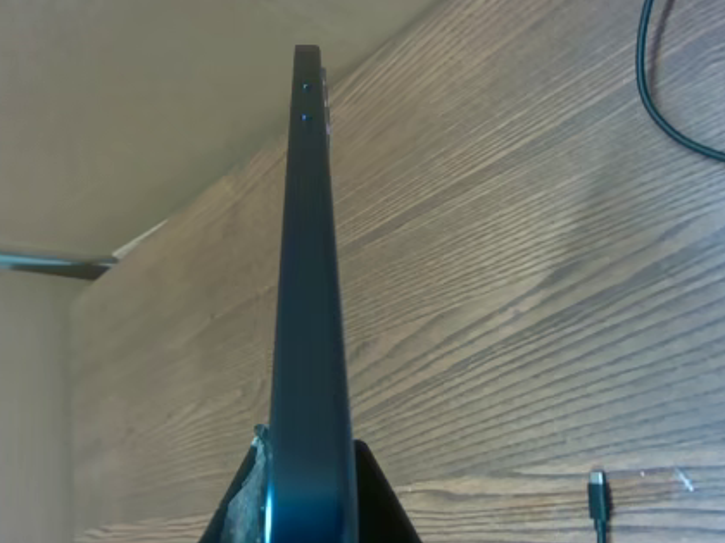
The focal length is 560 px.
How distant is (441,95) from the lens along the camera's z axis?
46.0 cm

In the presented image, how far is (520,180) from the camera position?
0.405 metres

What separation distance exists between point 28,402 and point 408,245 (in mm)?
731

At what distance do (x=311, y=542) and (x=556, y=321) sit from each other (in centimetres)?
34.1

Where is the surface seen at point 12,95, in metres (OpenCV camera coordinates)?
(-0.324, -0.163, 0.494)

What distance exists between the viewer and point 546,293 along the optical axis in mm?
383

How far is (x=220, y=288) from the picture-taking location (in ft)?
2.112

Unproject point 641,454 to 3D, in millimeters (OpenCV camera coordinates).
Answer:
(161, 106, 334)

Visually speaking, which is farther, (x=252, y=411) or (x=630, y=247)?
(x=252, y=411)

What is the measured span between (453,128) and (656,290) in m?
0.195

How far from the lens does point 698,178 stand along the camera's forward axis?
0.330 meters

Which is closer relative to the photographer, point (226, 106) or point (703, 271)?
point (703, 271)

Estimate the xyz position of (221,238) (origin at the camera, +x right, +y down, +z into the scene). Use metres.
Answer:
(-0.167, -0.039, 0.655)

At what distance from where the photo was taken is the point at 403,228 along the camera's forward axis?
47.1cm

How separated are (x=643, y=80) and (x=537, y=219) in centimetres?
10.6

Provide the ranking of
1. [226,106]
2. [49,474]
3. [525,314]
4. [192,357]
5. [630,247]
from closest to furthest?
1. [630,247]
2. [525,314]
3. [226,106]
4. [192,357]
5. [49,474]

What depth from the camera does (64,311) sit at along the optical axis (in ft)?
3.102

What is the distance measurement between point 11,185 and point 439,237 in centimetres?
53.4

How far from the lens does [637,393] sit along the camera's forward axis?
339 mm

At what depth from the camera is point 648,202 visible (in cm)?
34.7

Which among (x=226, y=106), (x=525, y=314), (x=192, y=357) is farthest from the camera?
(x=192, y=357)

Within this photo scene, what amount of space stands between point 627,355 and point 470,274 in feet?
0.397

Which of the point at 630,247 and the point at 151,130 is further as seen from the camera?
the point at 151,130
